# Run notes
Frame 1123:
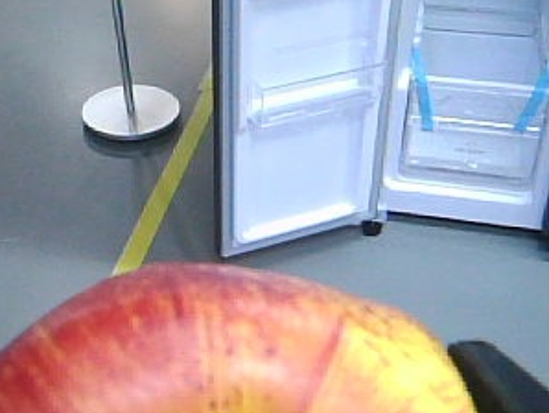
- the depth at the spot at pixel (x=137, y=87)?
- 258 cm
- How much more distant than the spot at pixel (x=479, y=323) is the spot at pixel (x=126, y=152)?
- 49 cm
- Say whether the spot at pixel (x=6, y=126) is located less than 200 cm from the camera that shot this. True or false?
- false
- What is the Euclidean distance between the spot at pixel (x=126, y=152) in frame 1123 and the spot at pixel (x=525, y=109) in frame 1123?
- 100 cm
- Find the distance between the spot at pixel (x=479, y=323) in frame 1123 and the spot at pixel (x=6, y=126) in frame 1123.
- 137 cm
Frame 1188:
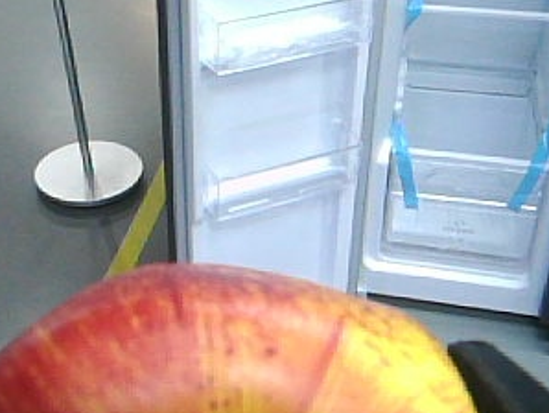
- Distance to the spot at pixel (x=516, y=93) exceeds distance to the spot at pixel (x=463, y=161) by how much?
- 28 cm
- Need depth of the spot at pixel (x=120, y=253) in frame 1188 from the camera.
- 206 cm
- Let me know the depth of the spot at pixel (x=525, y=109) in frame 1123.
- 196 cm
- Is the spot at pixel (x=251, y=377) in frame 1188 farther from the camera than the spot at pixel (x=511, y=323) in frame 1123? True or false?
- false
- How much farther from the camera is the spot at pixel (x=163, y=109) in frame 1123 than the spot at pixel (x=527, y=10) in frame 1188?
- 51 cm
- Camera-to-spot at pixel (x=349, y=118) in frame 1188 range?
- 156 cm
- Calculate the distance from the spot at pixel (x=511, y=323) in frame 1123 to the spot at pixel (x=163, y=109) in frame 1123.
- 111 cm
